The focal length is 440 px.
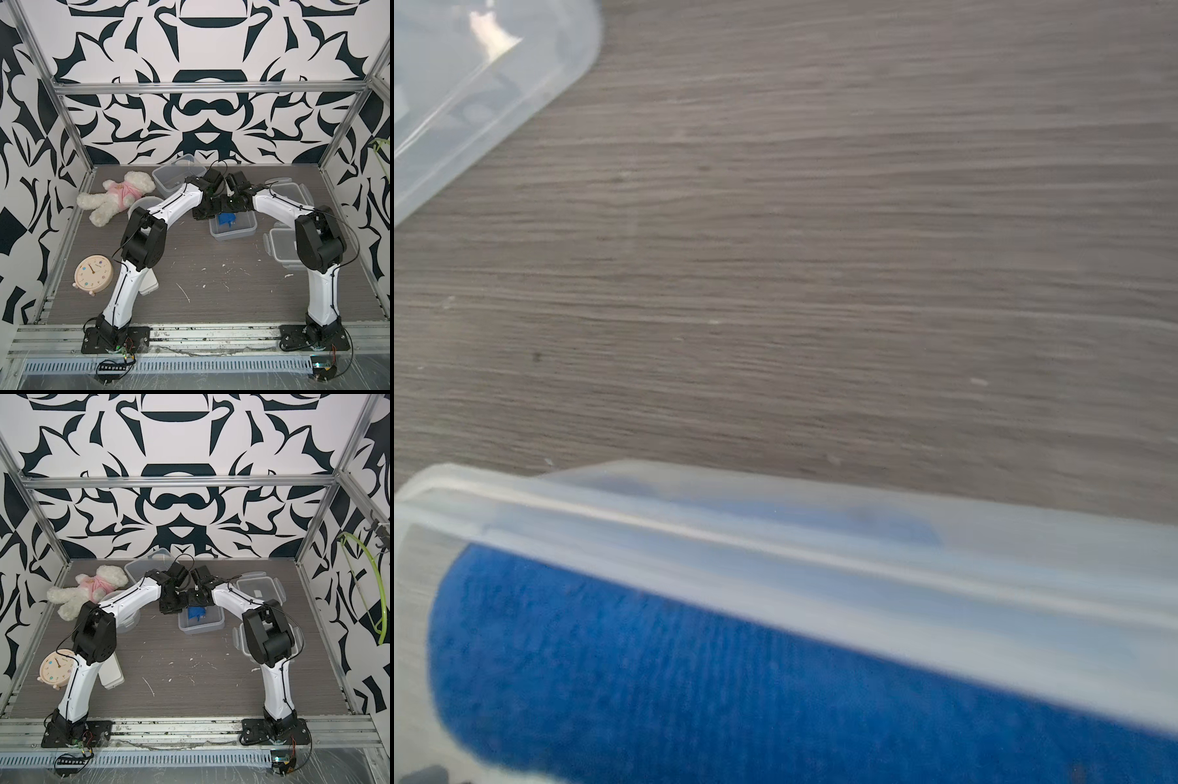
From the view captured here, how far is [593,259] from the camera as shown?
15.9 cm

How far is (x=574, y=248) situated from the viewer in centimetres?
16.0

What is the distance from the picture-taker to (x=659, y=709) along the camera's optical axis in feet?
0.238

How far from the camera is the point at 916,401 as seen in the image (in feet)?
0.488

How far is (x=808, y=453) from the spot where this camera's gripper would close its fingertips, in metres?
0.068

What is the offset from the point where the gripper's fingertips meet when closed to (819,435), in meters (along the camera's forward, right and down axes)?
(0.056, 0.023, -0.038)

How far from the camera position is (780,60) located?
0.157m

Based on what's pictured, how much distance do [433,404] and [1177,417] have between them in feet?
0.838

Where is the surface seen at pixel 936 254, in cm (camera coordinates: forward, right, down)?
(15.0, 4.7, -4.1)

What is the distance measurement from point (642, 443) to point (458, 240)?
0.366 feet

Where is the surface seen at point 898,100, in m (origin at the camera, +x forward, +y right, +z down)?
(0.154, 0.036, -0.090)

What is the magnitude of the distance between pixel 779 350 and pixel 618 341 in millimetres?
60

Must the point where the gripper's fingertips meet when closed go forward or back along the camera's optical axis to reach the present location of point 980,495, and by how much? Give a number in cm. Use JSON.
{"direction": "forward", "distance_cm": 5.2}

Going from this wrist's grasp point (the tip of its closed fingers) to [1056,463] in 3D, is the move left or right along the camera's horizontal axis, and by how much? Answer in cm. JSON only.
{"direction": "right", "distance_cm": 9.3}

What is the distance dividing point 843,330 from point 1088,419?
0.248 feet

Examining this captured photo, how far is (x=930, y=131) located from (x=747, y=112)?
0.063 metres

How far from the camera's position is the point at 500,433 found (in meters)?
0.159

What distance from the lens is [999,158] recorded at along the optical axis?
15.1 cm

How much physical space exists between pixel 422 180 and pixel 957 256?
21.1cm

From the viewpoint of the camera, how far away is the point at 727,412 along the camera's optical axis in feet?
0.501

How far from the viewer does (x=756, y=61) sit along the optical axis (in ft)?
0.517

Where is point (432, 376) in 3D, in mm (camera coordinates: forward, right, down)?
(162, -146, -6)
